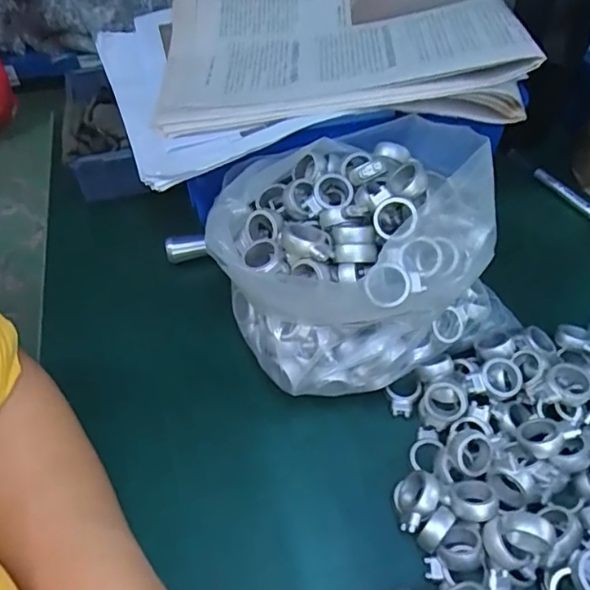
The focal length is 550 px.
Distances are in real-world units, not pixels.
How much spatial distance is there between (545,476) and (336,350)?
14.0 cm

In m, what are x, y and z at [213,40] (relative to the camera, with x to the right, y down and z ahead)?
(-0.070, -0.218, 0.464)

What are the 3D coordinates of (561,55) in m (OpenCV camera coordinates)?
(0.211, -0.189, 0.434)

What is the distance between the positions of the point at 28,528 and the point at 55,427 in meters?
0.053

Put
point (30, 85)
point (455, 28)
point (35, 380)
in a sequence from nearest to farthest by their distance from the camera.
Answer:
point (35, 380) < point (455, 28) < point (30, 85)

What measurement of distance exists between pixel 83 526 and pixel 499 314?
29.7 centimetres

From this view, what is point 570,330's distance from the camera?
1.293ft

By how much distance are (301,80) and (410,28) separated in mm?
97

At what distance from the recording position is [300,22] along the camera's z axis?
0.465 metres

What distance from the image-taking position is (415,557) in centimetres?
31.8

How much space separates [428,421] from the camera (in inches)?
14.03

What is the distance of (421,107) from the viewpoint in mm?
395

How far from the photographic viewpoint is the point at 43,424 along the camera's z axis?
10.90 inches

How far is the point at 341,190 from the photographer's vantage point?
14.04 inches

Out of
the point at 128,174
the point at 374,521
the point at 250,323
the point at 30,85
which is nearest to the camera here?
the point at 374,521

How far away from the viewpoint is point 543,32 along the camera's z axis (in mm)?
416

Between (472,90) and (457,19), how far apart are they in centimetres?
7.3

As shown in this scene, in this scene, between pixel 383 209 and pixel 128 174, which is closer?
pixel 383 209

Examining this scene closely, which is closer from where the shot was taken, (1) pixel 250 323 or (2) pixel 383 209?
(2) pixel 383 209

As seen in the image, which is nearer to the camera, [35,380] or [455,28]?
[35,380]

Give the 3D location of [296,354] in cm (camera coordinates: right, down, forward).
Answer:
(0.1, 3.7, 34.4)

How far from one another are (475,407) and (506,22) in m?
0.277

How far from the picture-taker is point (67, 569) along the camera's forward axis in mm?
234
